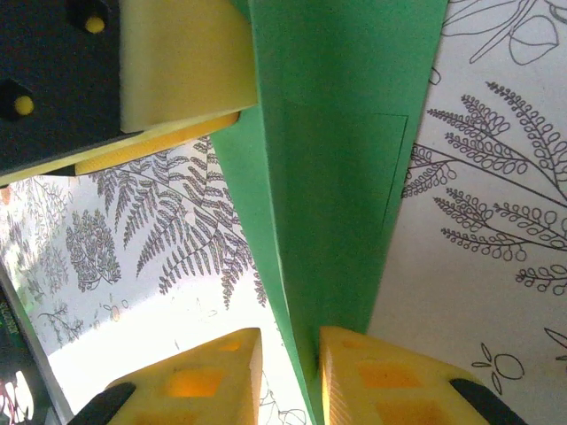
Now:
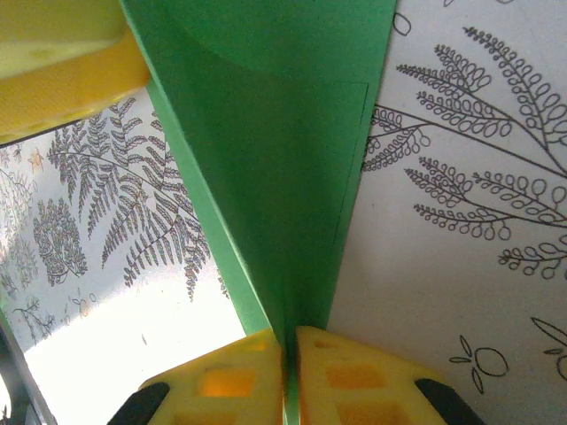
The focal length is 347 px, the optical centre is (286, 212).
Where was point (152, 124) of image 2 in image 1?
[195, 146]
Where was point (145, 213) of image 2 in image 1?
[184, 227]
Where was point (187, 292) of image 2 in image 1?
[223, 301]
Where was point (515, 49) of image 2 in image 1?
[530, 102]
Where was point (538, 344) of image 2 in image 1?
[550, 352]
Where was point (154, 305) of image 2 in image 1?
[189, 313]
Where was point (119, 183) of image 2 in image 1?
[158, 198]
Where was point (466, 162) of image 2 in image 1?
[487, 194]
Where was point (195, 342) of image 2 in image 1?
hidden
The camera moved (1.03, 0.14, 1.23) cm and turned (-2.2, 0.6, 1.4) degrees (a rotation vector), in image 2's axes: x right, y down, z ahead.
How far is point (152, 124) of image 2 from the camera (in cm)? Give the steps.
Match in image 1: (195, 146)
Lens distortion: small
Corrected for the turn = (195, 146) rotated by (2.2, -0.6, -1.4) degrees = (189, 134)
Disparity in x = 189 − 152 = 37 px
Pixels from centre = 189 − 286 = -97 px
Depth = (focal length × move right − pixels from centre × move ahead) / disparity = (347 × 1.03 − (-97) × 1.23) / 37 = (357.41 − (-119.31)) / 37 = 476.72 / 37 = 12.9 cm
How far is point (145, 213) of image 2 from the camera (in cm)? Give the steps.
Match in image 1: (184, 227)
Lens distortion: small
Corrected for the turn = (184, 227) rotated by (2.2, -0.6, -1.4) degrees = (180, 216)
Disparity in x = 180 − 145 = 35 px
Pixels from centre = 180 − 286 = -106 px
Depth = (focal length × move right − pixels from centre × move ahead) / disparity = (347 × 1.03 − (-106) × 1.23) / 35 = (357.41 − (-130.38)) / 35 = 487.79 / 35 = 13.9 cm
